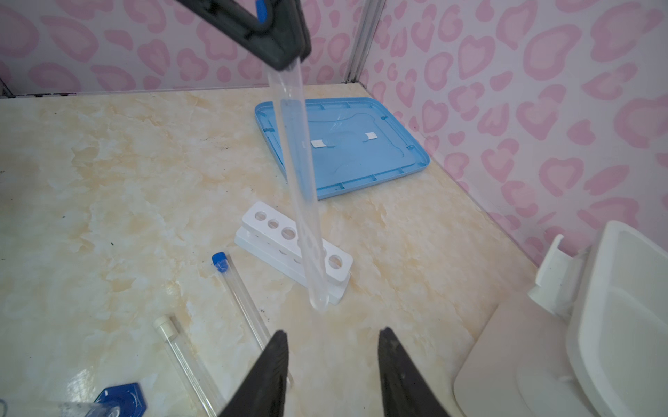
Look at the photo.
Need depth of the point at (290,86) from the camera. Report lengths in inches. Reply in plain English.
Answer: The camera is separated from the point at (290,86) by 4.0 inches.
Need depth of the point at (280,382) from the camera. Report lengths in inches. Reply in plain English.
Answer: The camera is separated from the point at (280,382) by 3.1 inches.
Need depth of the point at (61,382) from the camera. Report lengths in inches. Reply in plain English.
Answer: The camera is separated from the point at (61,382) by 7.9 inches.
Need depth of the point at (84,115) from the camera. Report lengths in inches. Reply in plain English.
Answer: The camera is separated from the point at (84,115) by 14.3 inches.
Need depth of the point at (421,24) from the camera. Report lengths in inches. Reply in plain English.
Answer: The camera is separated from the point at (421,24) by 21.1 inches.
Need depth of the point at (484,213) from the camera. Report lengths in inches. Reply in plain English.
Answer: The camera is separated from the point at (484,213) by 19.3 inches.
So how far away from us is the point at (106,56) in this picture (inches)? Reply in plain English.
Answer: The camera is separated from the point at (106,56) by 16.9 inches.
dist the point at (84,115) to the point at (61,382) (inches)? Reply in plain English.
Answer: As the crow flies, the point at (84,115) to the point at (61,382) is 14.0 inches.
